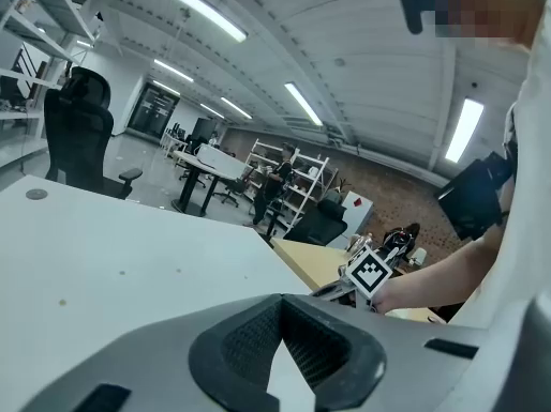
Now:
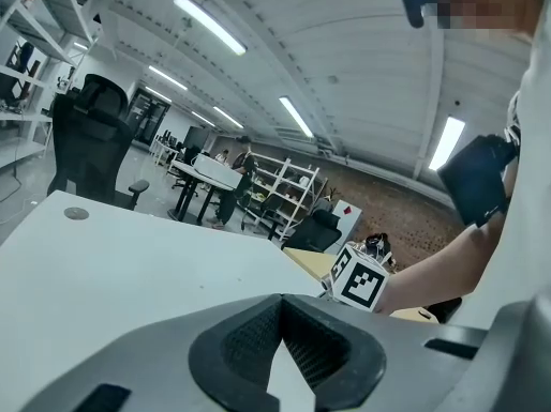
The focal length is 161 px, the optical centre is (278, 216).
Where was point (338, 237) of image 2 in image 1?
[344, 229]
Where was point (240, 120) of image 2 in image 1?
[249, 110]
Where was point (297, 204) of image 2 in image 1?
[305, 196]
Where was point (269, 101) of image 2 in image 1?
[276, 89]
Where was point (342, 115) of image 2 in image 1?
[352, 101]
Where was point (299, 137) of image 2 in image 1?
[308, 126]
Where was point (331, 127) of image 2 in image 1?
[341, 115]
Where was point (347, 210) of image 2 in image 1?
[358, 202]
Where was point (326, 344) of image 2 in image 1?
on the gripper
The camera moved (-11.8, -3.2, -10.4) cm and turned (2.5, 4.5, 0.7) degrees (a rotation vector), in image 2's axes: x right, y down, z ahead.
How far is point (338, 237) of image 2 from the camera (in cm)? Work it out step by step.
In image 1: (344, 229)
Lens distortion: small
With the camera's turn undone = (344, 229) rotated by (-2.5, -4.5, -0.7) degrees = (330, 235)
Shift in x = 330 − 338 = -8 px, too small to triangulate
Estimated depth ≈ 164.4 cm
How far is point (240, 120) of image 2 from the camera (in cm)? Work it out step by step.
In image 1: (249, 110)
Lens distortion: too large to triangulate
Estimated depth ≈ 478.5 cm
